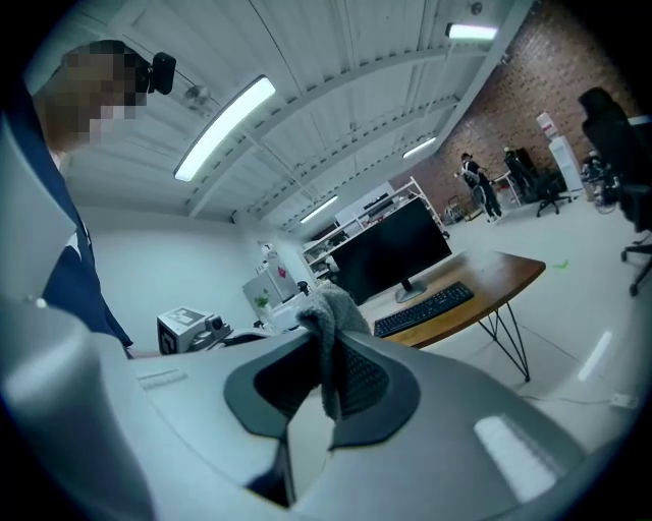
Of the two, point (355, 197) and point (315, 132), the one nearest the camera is point (315, 132).
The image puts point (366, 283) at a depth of 0.90 metres.
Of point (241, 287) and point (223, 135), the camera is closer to point (223, 135).
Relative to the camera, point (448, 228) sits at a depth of 3.93 metres.
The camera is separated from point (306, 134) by 1.95 metres.
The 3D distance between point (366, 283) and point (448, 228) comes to 4.72 metres.
